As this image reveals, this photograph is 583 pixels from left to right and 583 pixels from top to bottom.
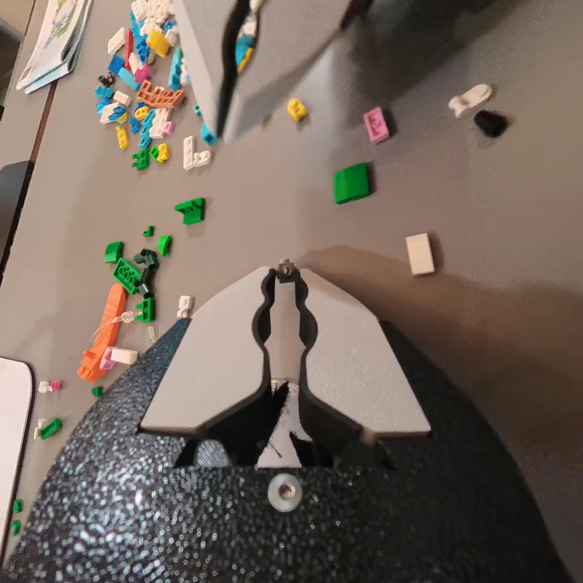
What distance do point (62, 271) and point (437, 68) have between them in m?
0.32

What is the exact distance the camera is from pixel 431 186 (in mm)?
128

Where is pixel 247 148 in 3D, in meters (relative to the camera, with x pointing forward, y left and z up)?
(0.183, 0.029, 0.091)

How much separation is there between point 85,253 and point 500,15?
31.3 cm

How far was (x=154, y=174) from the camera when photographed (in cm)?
22.4

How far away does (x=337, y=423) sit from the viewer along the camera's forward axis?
6.7 centimetres

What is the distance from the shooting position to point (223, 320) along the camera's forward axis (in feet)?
0.31

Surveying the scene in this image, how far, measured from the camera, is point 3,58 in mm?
2749

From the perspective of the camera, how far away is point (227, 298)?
10.4 cm

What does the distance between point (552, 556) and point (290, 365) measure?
106 millimetres

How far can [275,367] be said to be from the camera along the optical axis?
147 mm

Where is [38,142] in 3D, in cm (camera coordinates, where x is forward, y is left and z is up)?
(35.2, 31.9, 18.7)

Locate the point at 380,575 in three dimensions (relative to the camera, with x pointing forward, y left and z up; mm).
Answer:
(41, -13, -40)

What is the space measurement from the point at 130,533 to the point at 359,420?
0.152 feet

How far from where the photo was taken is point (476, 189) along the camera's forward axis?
120 mm

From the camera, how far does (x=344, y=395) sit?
0.07 metres

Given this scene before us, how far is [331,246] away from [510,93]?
9.3 cm

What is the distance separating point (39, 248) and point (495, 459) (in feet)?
1.30
